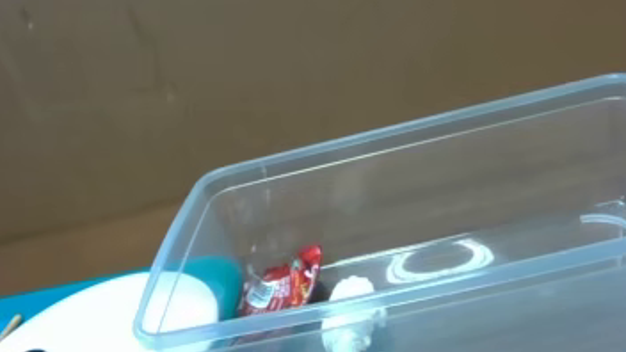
[INFO] the point at column 372, row 160-to-point at column 20, row 38 depth gap: 14.5 centimetres
[INFO] the point at column 185, row 9 distance from lens: 56.7 centimetres
[INFO] dist the point at column 232, row 328 to the point at column 397, row 134: 21.4 centimetres
[INFO] closer to camera (the point at column 232, row 328 vs the point at column 397, row 134): the point at column 232, row 328
[INFO] farther item, the point at column 315, row 207 vs the point at column 176, row 79: the point at column 176, row 79
[INFO] d(the point at column 372, row 160, the point at column 20, row 38): 38.5 centimetres
